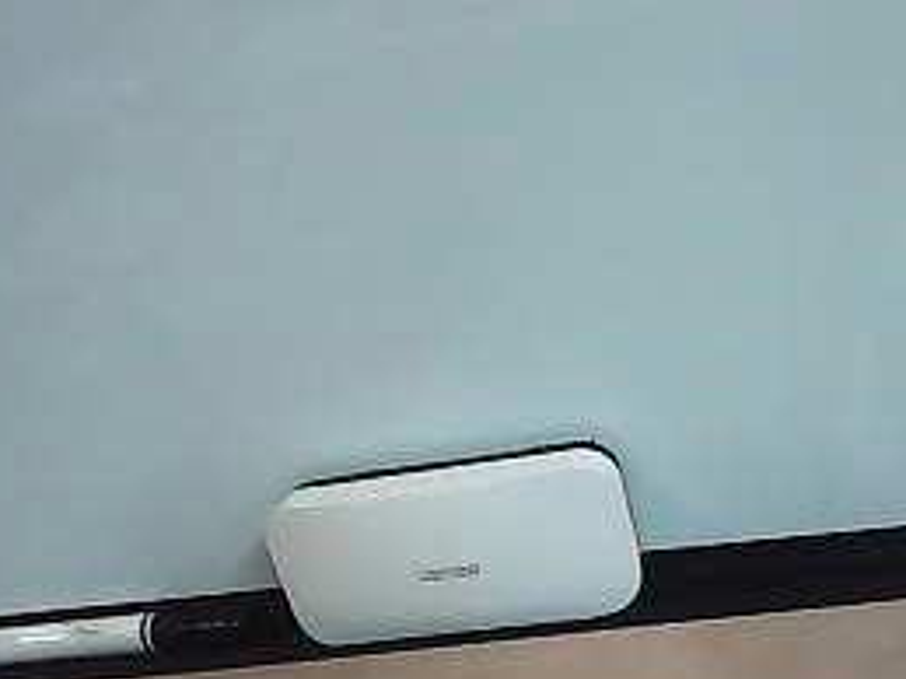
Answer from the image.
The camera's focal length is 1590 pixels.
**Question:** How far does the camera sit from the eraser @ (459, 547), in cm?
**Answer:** 54.7

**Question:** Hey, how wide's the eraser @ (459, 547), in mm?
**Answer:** 60

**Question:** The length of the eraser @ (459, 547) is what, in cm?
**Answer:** 13.1

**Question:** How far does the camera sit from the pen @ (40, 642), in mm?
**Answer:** 607

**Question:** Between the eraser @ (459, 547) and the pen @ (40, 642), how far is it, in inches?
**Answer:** 7.1

